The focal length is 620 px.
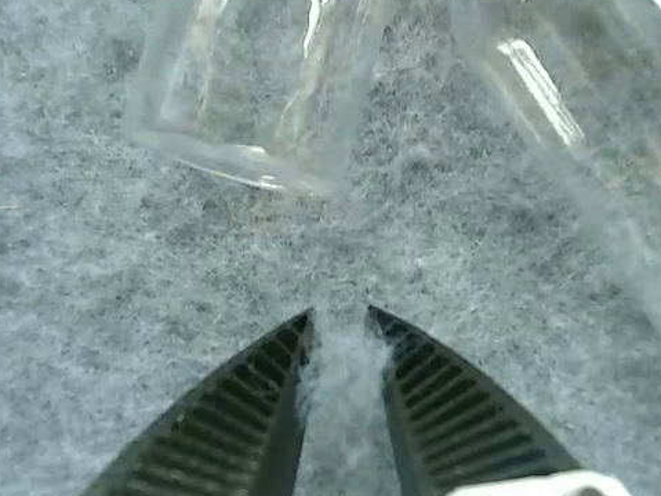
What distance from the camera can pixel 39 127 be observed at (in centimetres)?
14.2

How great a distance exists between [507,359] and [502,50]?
0.219ft

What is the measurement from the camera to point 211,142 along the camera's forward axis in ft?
0.454

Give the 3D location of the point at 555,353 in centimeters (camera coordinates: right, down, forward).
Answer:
(4.7, 2.2, 13.0)

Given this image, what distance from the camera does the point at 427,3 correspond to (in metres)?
0.136

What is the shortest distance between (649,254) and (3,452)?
0.144 m

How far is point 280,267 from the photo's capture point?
0.445 ft

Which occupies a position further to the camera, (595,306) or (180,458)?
(595,306)

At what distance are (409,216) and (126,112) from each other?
0.219ft

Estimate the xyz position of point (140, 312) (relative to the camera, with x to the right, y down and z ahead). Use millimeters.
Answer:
(-41, 14, 137)

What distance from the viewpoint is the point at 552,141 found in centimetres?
13.2

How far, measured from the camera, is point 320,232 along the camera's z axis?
135mm

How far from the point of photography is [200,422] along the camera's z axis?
97 mm

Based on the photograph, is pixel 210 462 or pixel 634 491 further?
pixel 634 491

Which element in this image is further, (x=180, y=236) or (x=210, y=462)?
(x=180, y=236)

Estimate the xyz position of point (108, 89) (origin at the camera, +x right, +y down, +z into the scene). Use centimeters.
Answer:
(-4.9, -3.5, 14.1)

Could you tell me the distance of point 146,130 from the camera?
140 mm

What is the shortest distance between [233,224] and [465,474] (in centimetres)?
7.4

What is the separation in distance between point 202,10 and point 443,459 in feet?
0.352

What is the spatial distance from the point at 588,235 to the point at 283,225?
0.215 feet

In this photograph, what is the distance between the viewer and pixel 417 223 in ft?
0.438
